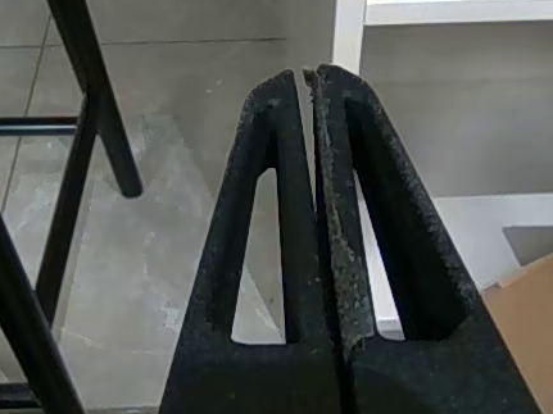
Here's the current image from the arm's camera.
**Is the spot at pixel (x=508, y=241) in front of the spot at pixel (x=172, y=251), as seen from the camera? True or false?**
true

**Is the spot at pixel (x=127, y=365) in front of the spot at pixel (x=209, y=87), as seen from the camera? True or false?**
true

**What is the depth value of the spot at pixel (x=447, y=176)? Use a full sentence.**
The z-distance from the camera to the spot at pixel (x=447, y=176) is 87.9 cm.

